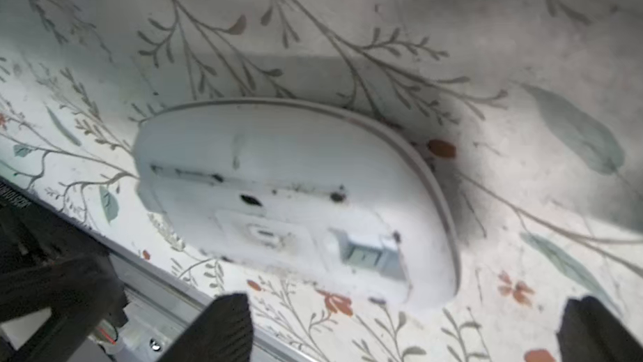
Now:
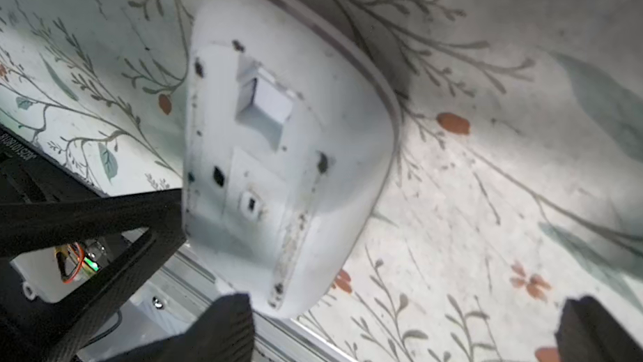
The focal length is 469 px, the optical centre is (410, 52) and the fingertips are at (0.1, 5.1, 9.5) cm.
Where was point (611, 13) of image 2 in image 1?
[567, 51]
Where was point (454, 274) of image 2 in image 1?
[448, 288]
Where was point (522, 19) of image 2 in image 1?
[496, 57]
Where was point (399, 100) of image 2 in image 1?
[393, 131]
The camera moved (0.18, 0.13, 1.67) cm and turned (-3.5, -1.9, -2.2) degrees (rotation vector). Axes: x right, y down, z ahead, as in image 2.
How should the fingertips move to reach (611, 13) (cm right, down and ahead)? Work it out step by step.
Same point in image 1: (567, 51)
Lens distortion: small
Without the rotation = (567, 51) rotated by (3.5, 1.9, 2.2) degrees = (585, 29)
Shift in x = 585 − 611 = -26 px
Pixels from centre = 585 − 410 = 175 px
Depth = (focal length × move right − pixels from centre × move ahead) ÷ shift = (469 × 0.18 − 175 × 1.67) ÷ (-26) = (84.42 − 292.25) ÷ (-26) = -207.83 ÷ (-26) = 8.0 cm
Right of the camera = (x − centre x) × depth ÷ focal length = (611 − 410) × 8.0 ÷ 469 = 3.4 cm
Down from the camera = (y − centre y) × depth ÷ focal length = (13 − 52) × 8.0 ÷ 469 = -0.7 cm
From the fingertips = (right, down, depth) − fingertips = (3.4, -0.7, 8.0) − (0.1, 5.1, 9.5) = (3.3, -5.8, -1.5) cm
Between the fingers? no
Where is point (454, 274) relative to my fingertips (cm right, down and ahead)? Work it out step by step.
Same point in image 1: (448, 288)
Lens distortion: small, but non-square pixels can throw off triangulation
Depth by eye ≈ 13.4 cm
Right of the camera ≈ 1.3 cm
Down from the camera ≈ 5.9 cm
From the fingertips = (right, down, depth) − fingertips = (1.3, 5.9, 13.4) − (0.1, 5.1, 9.5) = (1.2, 0.8, 3.9) cm
Between the fingers? no
